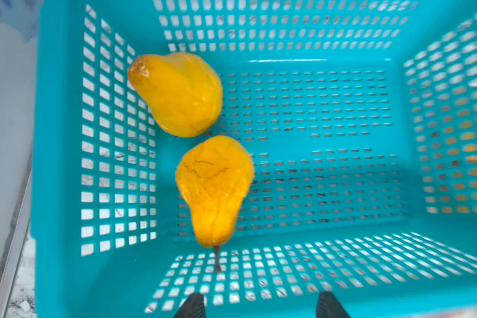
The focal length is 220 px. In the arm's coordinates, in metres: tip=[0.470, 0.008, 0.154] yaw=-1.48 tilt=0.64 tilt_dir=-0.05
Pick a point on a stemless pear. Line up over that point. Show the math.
Stemless pear: at (178, 96)
Spot straight below the gripper: (245, 262)
Error right in the picture ≈ -0.056 m
Error up in the picture ≈ 0.126 m
Picture right, in the arm's axes = (cos(yaw), sin(yaw)) = (cos(-1.48), sin(-1.48)) = (0.091, -0.996)
Picture up, in the arm's axes = (-sin(yaw), cos(yaw)) = (0.996, 0.091)
Move = error right × picture right + error up × picture up = -0.056 × (0.091, -0.996) + 0.126 × (0.996, 0.091) = (0.120, 0.067) m
Goal = tip + move = (0.470, 0.008) + (0.120, 0.067) = (0.590, 0.075) m
Distance to move = √(0.120² + 0.067²) = 0.137 m
Lined up already (within 0.02 m)? 0.137 ≥ 0.02, so no
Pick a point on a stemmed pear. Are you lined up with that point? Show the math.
Stemmed pear: at (215, 183)
Spot straight below the gripper: (245, 262)
Error right in the picture ≈ -0.025 m
Error up in the picture ≈ 0.060 m
Picture right, in the arm's axes = (cos(yaw), sin(yaw)) = (cos(-1.48), sin(-1.48)) = (0.091, -0.996)
Picture up, in the arm's axes = (-sin(yaw), cos(yaw)) = (0.996, 0.091)
Move = error right × picture right + error up × picture up = -0.025 × (0.091, -0.996) + 0.060 × (0.996, 0.091) = (0.057, 0.030) m
Goal = tip + move = (0.470, 0.008) + (0.057, 0.030) = (0.527, 0.038) m
Distance to move = √(0.057² + 0.030²) = 0.064 m
Lined up (within 0.02 m)? 0.064 ≥ 0.02, so no
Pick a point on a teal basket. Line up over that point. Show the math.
Teal basket: at (53, 183)
Spot straight below the gripper: (245, 262)
Error right in the picture ≈ -0.111 m
Error up in the picture ≈ 0.053 m
Picture right, in the arm's axes = (cos(yaw), sin(yaw)) = (cos(-1.48), sin(-1.48)) = (0.091, -0.996)
Picture up, in the arm's axes = (-sin(yaw), cos(yaw)) = (0.996, 0.091)
Move = error right × picture right + error up × picture up = -0.111 × (0.091, -0.996) + 0.053 × (0.996, 0.091) = (0.043, 0.115) m
Goal = tip + move = (0.470, 0.008) + (0.043, 0.115) = (0.513, 0.123) m
Distance to move = √(0.043² + 0.115²) = 0.123 m
Lined up already (within 0.02 m)? 0.123 ≥ 0.02, so no
